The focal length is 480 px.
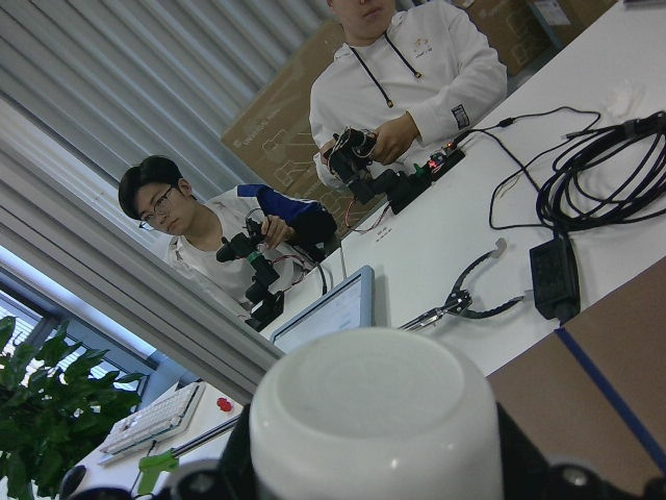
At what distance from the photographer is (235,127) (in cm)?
274.8

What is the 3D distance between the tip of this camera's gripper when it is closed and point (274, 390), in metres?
0.059

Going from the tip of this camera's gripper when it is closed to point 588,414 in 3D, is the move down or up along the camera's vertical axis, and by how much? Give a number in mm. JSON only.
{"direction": "down", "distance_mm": 83}

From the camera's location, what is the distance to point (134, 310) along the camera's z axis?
1.360 feet

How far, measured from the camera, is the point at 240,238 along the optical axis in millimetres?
1148

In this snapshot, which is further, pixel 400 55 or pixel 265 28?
pixel 265 28

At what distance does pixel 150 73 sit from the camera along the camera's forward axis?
3.008 m

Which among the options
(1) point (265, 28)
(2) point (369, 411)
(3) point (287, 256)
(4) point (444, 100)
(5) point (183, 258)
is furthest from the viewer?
(1) point (265, 28)

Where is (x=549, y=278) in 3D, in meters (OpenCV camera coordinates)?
(0.270, 0.036, 0.608)

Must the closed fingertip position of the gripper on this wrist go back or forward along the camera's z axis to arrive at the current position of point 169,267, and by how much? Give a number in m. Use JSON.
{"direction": "forward", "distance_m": 0.266}

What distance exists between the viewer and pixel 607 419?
401 mm

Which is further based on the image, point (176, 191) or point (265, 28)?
point (265, 28)

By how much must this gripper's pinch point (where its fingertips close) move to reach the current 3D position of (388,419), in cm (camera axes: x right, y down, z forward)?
(-0.1, -2.2, -5.9)

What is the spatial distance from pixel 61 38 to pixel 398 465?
11.489 ft

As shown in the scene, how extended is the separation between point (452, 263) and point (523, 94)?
17.65 inches

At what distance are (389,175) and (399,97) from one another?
1.150ft

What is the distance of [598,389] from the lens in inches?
16.62

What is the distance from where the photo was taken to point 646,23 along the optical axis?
2.817ft

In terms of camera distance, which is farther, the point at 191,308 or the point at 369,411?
the point at 191,308

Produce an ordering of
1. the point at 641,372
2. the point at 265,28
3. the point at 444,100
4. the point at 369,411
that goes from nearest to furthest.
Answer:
the point at 369,411 < the point at 641,372 < the point at 444,100 < the point at 265,28

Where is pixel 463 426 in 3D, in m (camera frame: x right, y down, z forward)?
(0.027, 0.037, 0.101)

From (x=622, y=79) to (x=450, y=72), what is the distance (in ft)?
1.779

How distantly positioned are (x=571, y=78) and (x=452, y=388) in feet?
3.235

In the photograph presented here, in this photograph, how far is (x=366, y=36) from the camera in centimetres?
133.9

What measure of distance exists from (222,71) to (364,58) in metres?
1.935

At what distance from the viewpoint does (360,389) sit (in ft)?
0.366

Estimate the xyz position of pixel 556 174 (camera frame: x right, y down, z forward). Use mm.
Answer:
(342, -117, 748)
